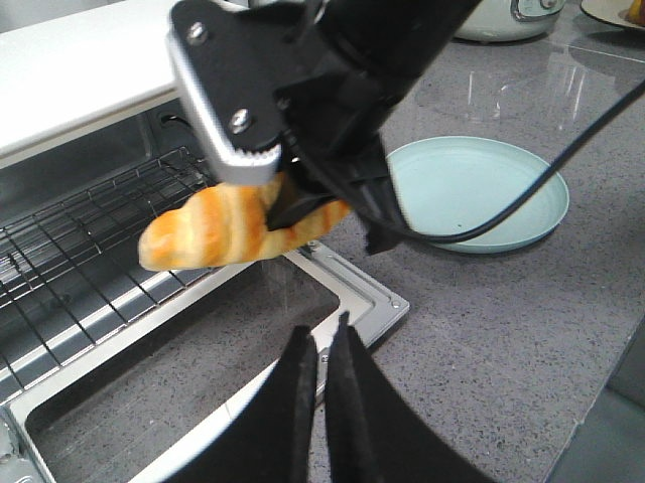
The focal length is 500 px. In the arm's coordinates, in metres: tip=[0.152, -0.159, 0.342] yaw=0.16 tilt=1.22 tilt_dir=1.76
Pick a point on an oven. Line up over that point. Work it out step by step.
Oven: pixel (131, 362)
Going straight down, the gripper lands: below the image
Offset right in the image ≈ -0.159 m
Offset up in the image ≈ 0.160 m
Image right, in the arm's axes = (cos(yaw), sin(yaw)) = (cos(0.16), sin(0.16)) = (0.987, 0.159)
Image up, in the arm's axes = (-sin(yaw), cos(yaw)) = (-0.159, 0.987)
Move = offset right × image right + offset up × image up = -0.159 × (0.987, 0.159) + 0.160 × (-0.159, 0.987) = (-0.182, 0.133) m
New position = tip + move = (0.152, -0.159) + (-0.182, 0.133) = (-0.030, -0.026) m
Length of the move = √((-0.182)² + 0.133²) = 0.225 m
Lined up to begin with (within 0.02 m)? 0.225 ≥ 0.02, so no
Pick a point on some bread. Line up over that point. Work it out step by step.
Bread: pixel (218, 230)
Going straight down, the gripper lands: below the image
Offset right in the image ≈ -0.066 m
Offset up in the image ≈ 0.152 m
Image right, in the arm's axes = (cos(yaw), sin(yaw)) = (cos(0.16), sin(0.16)) = (0.987, 0.159)
Image up, in the arm's axes = (-sin(yaw), cos(yaw)) = (-0.159, 0.987)
Move = offset right × image right + offset up × image up = -0.066 × (0.987, 0.159) + 0.152 × (-0.159, 0.987) = (-0.089, 0.140) m
New position = tip + move = (0.152, -0.159) + (-0.089, 0.140) = (0.063, -0.019) m
Length of the move = √((-0.089)² + 0.140²) = 0.166 m
Lined up to begin with (within 0.02 m)? 0.166 ≥ 0.02, so no
